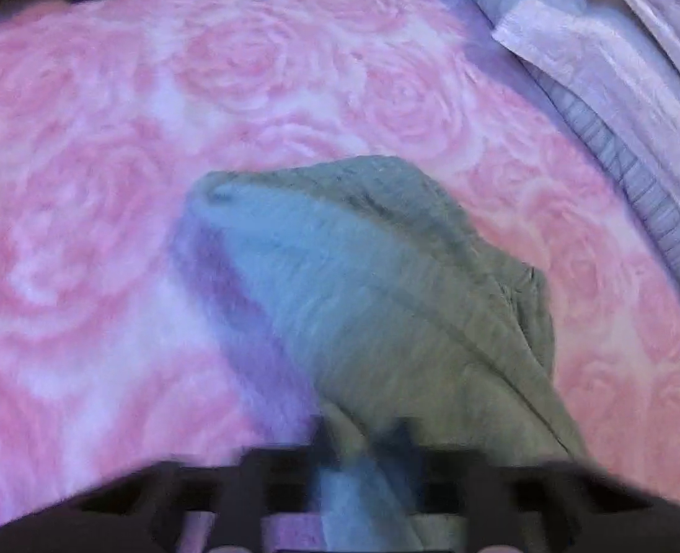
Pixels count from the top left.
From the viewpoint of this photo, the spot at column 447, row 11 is 40.9 cm away.
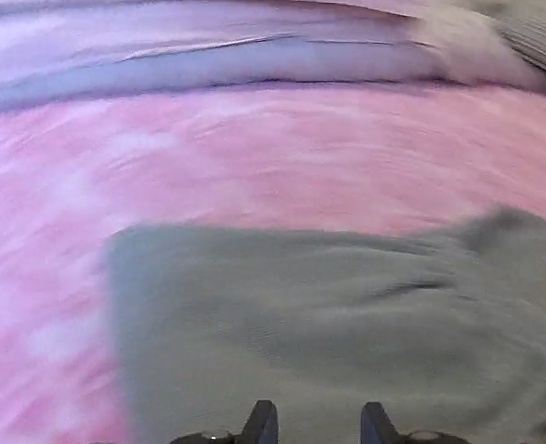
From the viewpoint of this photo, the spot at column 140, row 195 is 46.6 cm away.
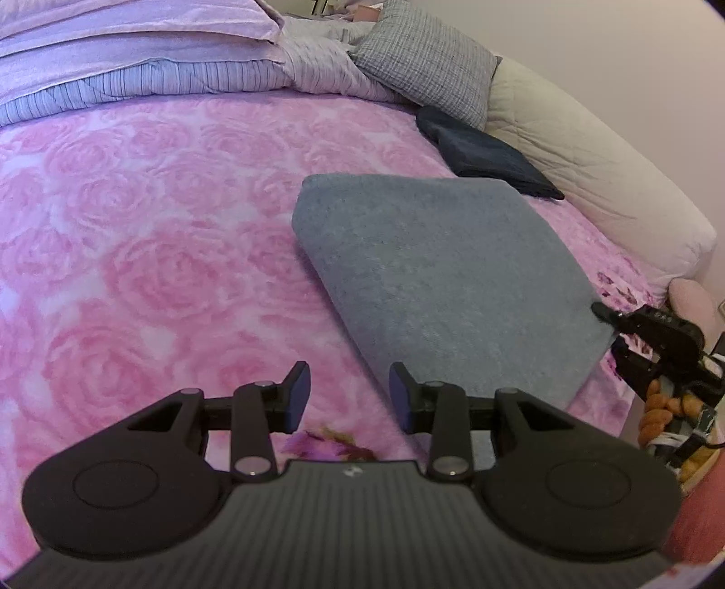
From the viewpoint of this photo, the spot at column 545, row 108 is 73.6 cm away.
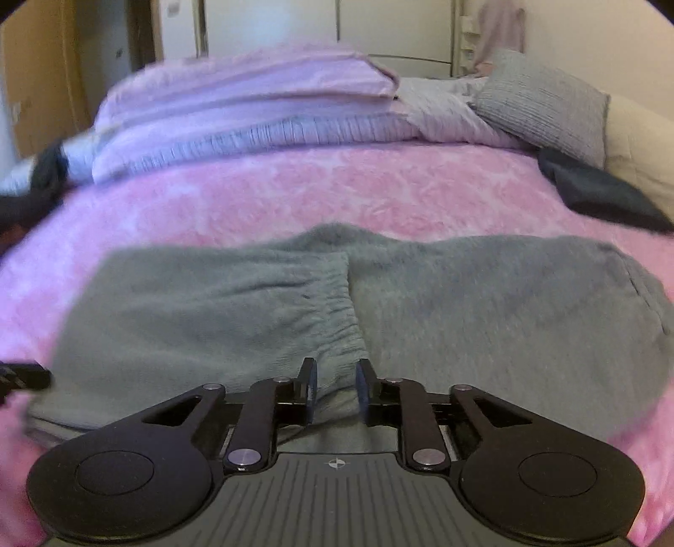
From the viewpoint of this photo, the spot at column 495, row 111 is 62.2 cm away.
